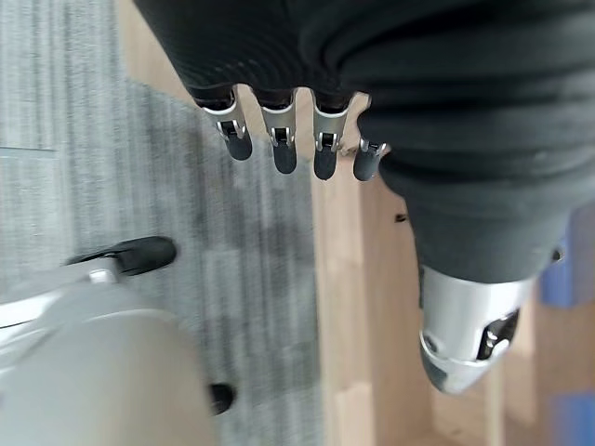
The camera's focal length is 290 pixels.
Range to the point at [302, 319]? Reply in plain English.
Answer:
Measured from the camera, the point at [302, 319] is 704 mm away.
If you stretched a string from the point at [271, 411] straight to the point at [525, 360], how long would it be? Reply in plain English.
Answer:
Straight-line distance, the point at [271, 411] to the point at [525, 360]: 521 mm.
Tell me the distance between the point at [297, 388] and the point at [202, 208]. Reply in plain English.
Answer:
The segment joining the point at [297, 388] and the point at [202, 208] has a length of 477 mm.
Tell me which of the point at [202, 208] and the point at [468, 29] sits nearer to the lens. Reply in plain English.
Answer:
Depth-wise, of the point at [202, 208] and the point at [468, 29], the nearer is the point at [468, 29].
The point at [525, 360] and the point at [271, 411]: how much farther off is the second one? Reply in plain English.
Answer:
The additional distance from the camera to the point at [271, 411], beyond the point at [525, 360], is 290 mm.
Camera-to-point at [221, 361] range? Reply in plain English.
Answer:
The point at [221, 361] sits 618 mm from the camera.
how far away is the point at [297, 388] from the camera in this shot
Reply in plain English.
Answer:
The range from the camera to the point at [297, 388] is 701 mm.
Please determine how far apart the point at [221, 361] and the point at [302, 319] are. Reply in plain English.
Answer:
distance from the point at [221, 361] to the point at [302, 319] is roughly 203 mm
